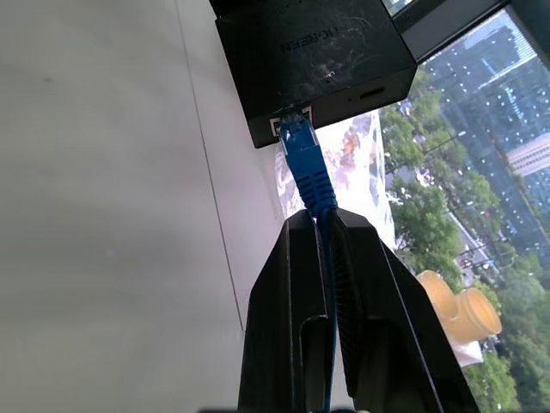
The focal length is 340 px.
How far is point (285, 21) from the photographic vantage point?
9.9 centimetres

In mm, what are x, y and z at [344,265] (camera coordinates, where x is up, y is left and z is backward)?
(-12, -15, -71)

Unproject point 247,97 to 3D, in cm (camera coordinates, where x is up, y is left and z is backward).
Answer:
(3.1, 0.7, -9.8)

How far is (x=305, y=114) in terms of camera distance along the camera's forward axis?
0.098 metres

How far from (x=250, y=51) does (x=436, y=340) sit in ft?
0.286

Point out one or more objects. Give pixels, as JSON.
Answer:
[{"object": "cable", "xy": [308, 172]}]

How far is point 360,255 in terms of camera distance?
70mm

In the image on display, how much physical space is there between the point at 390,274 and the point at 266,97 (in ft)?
0.193

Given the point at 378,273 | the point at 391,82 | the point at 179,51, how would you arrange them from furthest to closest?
1. the point at 179,51
2. the point at 391,82
3. the point at 378,273

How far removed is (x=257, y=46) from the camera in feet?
0.324

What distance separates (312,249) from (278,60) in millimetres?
57

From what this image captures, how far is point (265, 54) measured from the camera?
0.098 meters

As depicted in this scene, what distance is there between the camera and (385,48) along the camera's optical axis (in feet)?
0.307

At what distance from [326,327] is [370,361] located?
12mm

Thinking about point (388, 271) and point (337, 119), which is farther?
point (337, 119)

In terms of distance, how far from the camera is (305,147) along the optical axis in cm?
9.2

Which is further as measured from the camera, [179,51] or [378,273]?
[179,51]

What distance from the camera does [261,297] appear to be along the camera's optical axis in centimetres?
6.6
